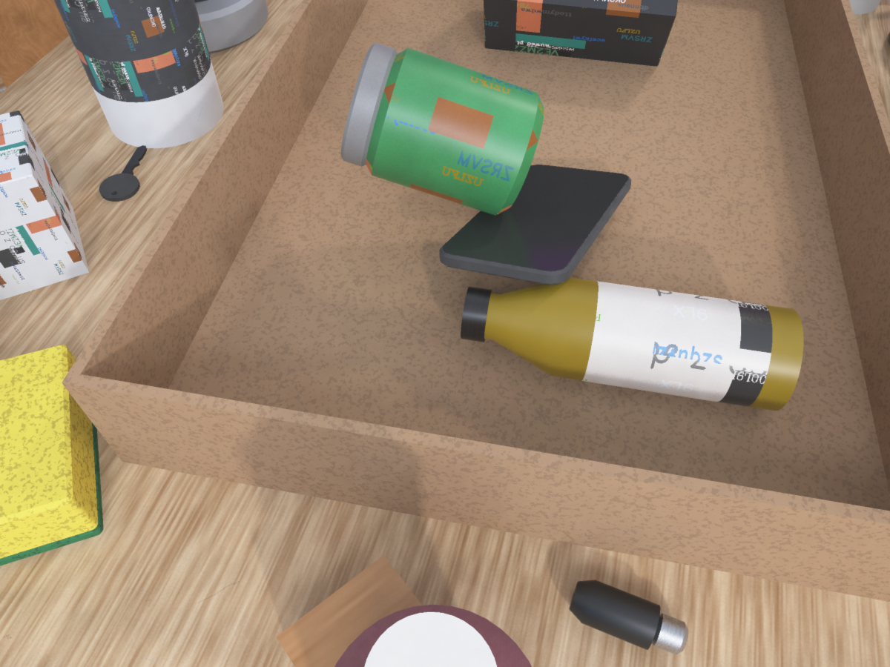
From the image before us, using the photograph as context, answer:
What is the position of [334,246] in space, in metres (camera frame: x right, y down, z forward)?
(-0.074, -0.058, 0.465)

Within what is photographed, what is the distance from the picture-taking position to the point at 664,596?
0.33 m

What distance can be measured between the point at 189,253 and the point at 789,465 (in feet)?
1.14

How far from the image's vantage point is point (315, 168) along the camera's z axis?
1.686 ft

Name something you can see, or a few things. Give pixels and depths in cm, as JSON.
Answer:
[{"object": "phone", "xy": [540, 226], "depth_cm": 41.5}, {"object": "key", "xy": [124, 180], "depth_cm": 50.5}]

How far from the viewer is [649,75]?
0.59 metres

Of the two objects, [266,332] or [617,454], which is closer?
[617,454]

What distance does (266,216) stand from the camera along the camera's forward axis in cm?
48.3

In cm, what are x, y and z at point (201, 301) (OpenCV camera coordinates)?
(-14.6, -1.9, 42.0)

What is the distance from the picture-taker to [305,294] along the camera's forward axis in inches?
17.28

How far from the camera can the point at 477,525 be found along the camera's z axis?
34.8cm

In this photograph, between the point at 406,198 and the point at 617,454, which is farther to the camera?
the point at 406,198

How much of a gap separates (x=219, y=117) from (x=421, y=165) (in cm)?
24.5

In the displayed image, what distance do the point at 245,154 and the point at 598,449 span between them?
0.933 ft

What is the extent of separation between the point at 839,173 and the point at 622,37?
0.20 m

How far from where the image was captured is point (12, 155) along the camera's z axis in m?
0.40

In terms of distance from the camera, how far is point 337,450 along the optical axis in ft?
1.02

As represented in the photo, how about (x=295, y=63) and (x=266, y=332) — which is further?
(x=295, y=63)
